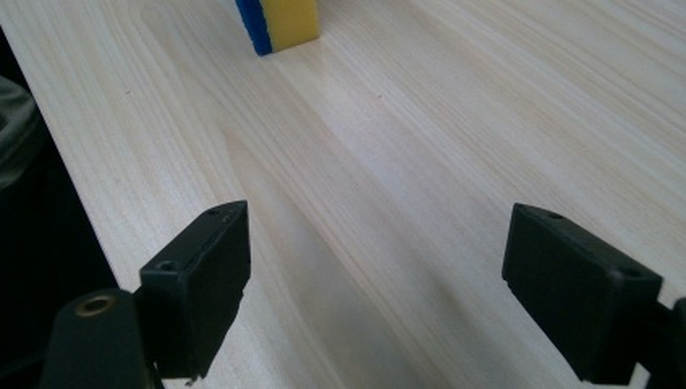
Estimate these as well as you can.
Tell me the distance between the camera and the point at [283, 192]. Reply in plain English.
The picture puts the point at [283, 192] at a depth of 15cm.

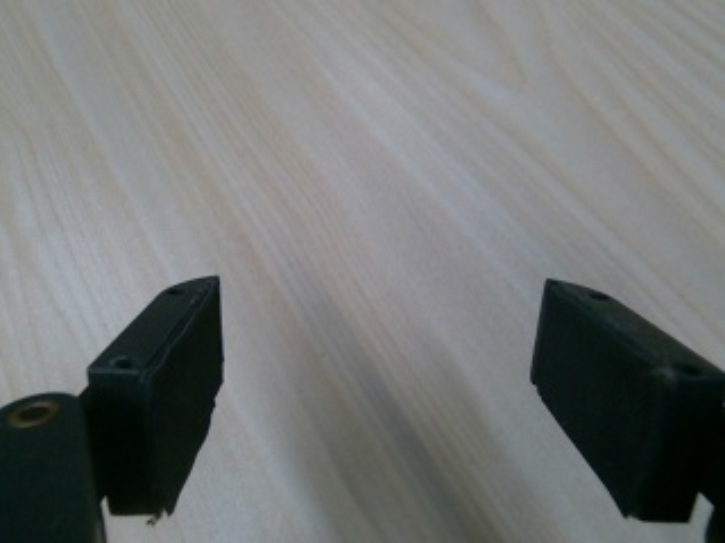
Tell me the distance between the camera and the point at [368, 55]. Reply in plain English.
The picture puts the point at [368, 55] at a depth of 17cm.

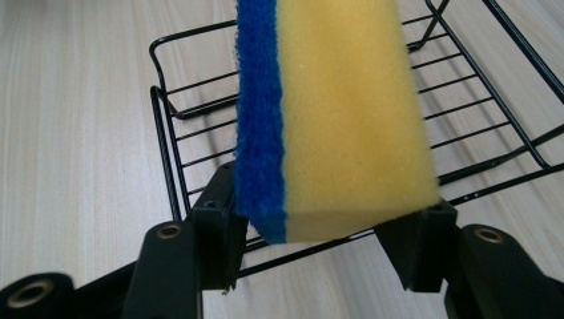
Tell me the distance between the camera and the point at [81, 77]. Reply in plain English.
The picture puts the point at [81, 77] at a depth of 24cm.

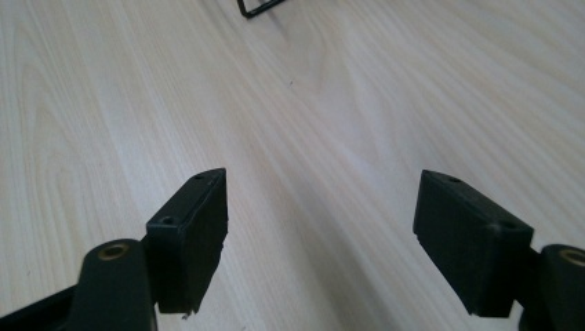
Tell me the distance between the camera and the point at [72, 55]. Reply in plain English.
The picture puts the point at [72, 55] at a depth of 21cm.

